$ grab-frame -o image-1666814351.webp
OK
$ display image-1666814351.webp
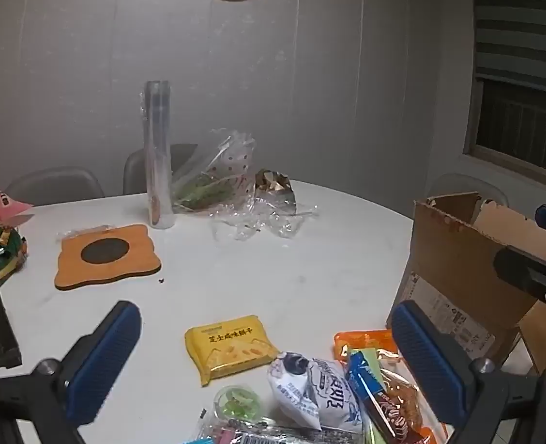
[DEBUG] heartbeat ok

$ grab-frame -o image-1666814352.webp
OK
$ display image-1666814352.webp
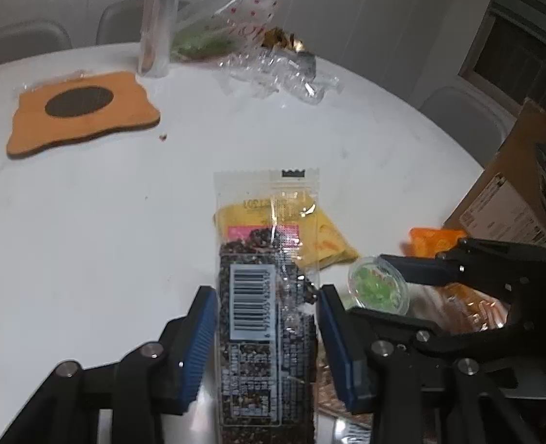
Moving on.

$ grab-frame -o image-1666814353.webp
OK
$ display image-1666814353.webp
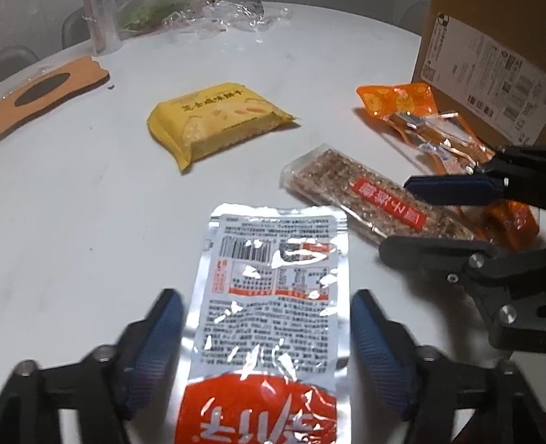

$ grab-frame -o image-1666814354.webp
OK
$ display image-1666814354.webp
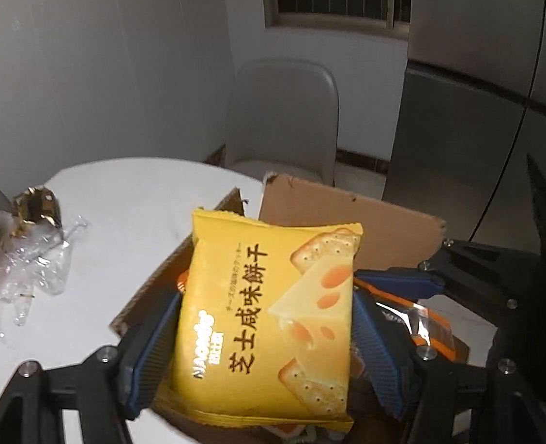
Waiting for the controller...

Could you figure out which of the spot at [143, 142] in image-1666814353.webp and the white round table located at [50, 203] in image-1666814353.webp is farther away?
The spot at [143, 142] in image-1666814353.webp.
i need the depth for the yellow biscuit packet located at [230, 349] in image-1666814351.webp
Approximately 300 mm.
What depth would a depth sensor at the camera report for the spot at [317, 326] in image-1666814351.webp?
Approximately 365 mm.
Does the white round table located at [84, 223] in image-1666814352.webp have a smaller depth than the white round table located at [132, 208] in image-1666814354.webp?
Yes.
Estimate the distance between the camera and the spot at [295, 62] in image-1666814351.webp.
Approximately 1226 mm.
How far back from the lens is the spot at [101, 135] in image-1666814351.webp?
Approximately 992 mm.
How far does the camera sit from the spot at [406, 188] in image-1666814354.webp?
Approximately 1052 mm.
